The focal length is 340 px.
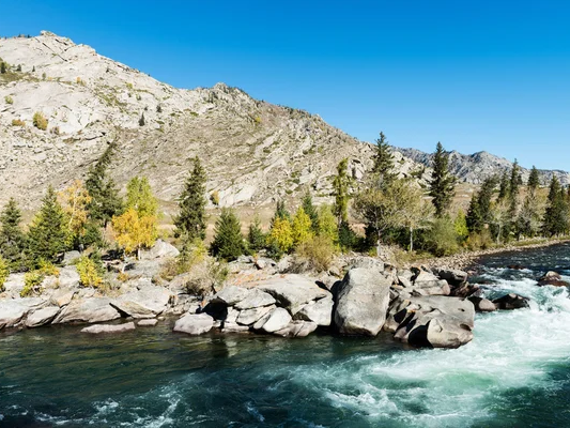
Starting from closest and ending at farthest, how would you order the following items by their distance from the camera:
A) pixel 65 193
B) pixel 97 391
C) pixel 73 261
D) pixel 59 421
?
pixel 59 421, pixel 97 391, pixel 73 261, pixel 65 193

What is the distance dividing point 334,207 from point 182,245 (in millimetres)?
32816

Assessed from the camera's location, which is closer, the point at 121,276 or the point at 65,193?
the point at 121,276

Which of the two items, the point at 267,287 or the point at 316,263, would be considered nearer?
the point at 267,287

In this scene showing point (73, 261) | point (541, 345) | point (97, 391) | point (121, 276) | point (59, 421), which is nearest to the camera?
point (59, 421)

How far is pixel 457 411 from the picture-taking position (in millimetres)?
13826

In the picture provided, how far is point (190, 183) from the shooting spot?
193ft

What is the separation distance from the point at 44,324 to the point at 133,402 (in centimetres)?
1745

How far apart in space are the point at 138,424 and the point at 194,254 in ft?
93.9

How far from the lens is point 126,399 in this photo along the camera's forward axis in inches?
623

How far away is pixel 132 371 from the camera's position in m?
18.8

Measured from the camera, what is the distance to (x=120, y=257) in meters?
51.0

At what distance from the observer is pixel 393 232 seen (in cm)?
6283

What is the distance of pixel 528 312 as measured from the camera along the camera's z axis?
25.8 m

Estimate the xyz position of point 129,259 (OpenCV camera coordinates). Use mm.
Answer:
(-21526, 6348, 47742)

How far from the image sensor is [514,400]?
47.7 feet

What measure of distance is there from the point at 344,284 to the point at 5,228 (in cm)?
4123

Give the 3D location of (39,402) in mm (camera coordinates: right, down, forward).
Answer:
(-11070, 8522, 15602)

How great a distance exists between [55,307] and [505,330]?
35006 millimetres

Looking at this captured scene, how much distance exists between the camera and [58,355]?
2115cm

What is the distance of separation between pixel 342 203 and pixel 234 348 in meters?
47.1

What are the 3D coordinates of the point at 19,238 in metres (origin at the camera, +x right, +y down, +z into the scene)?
(-32.25, 2.95, 42.24)

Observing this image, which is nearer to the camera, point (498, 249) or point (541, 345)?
point (541, 345)
